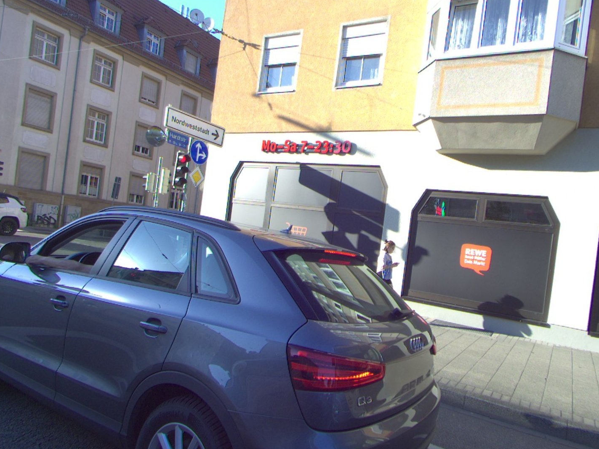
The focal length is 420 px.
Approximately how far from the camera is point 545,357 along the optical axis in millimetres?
6519

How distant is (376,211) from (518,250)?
3221mm

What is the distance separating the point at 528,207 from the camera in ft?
28.5

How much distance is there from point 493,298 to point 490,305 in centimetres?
15

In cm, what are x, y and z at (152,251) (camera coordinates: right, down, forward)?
(-100, 18, 290)

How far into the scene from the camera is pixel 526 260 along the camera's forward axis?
26.7 ft

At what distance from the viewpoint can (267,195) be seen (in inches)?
463

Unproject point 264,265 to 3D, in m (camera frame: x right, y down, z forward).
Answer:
(-0.17, 0.20, 2.09)

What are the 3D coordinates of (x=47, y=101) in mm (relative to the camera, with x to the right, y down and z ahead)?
(-14368, -6740, 24962)

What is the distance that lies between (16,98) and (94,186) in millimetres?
6274

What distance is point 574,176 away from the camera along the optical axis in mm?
7734

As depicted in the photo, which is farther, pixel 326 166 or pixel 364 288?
pixel 326 166

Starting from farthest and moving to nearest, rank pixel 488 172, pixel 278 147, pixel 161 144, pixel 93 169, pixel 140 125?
pixel 140 125
pixel 93 169
pixel 278 147
pixel 161 144
pixel 488 172

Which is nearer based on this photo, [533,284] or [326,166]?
[533,284]

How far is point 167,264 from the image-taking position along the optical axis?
292 centimetres

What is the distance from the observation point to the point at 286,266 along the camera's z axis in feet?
7.00

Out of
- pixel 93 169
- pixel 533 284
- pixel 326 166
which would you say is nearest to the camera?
pixel 533 284

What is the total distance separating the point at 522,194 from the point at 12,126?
25.4m

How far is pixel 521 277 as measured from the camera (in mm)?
8134

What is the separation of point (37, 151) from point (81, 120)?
3177 millimetres

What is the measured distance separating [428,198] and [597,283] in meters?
3.63

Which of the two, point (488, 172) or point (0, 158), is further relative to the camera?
point (0, 158)

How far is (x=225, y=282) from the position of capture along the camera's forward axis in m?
3.35
